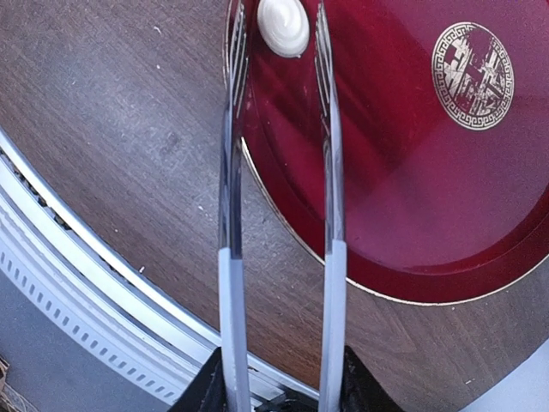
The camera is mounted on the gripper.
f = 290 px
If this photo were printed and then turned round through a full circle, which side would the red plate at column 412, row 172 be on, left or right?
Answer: right
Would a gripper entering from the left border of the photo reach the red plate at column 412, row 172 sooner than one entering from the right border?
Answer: no
